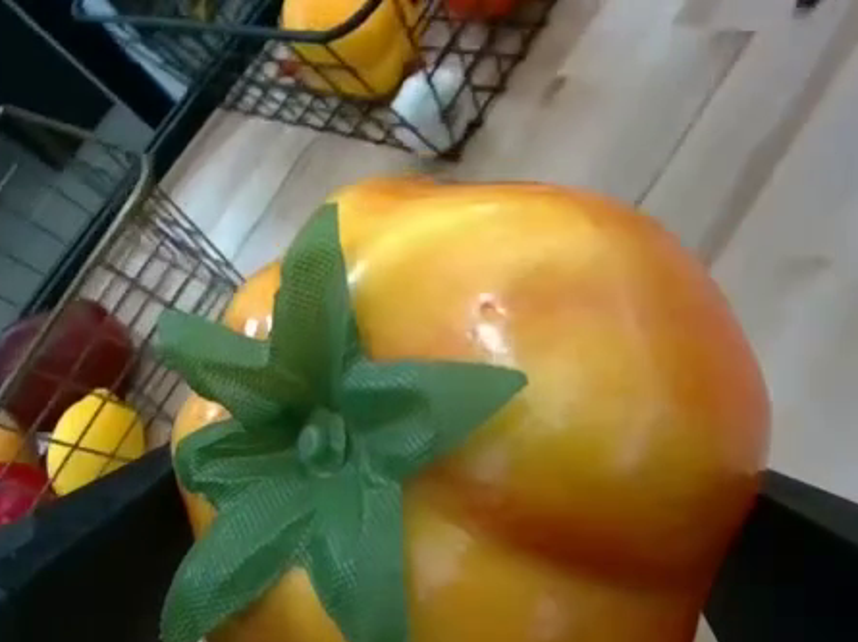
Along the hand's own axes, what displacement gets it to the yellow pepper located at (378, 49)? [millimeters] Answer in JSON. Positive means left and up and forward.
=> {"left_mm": 11, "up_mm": 100, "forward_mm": 317}
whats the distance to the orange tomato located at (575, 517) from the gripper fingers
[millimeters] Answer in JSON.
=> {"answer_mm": 45}
